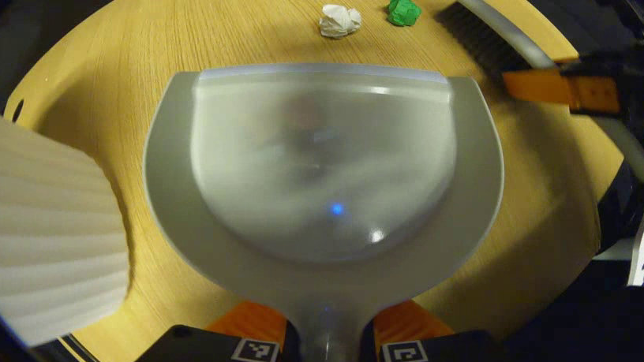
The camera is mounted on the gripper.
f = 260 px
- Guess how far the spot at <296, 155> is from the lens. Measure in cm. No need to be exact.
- 14 cm
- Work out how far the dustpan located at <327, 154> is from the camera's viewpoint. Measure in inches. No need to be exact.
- 6 in
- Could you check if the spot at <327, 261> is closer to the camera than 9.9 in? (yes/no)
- Yes
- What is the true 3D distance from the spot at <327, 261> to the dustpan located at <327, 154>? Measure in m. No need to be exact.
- 0.07 m
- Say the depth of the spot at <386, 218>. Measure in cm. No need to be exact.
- 14 cm
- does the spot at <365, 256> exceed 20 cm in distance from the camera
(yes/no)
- No
